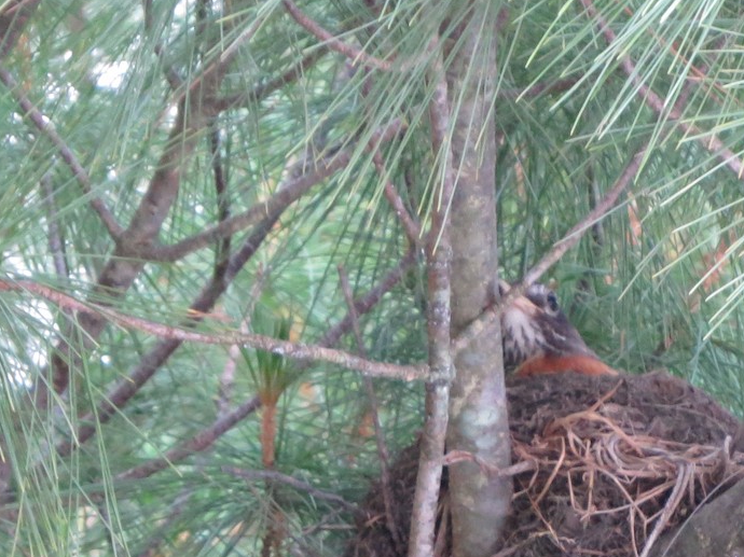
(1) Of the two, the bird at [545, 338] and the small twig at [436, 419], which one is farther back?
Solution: The bird
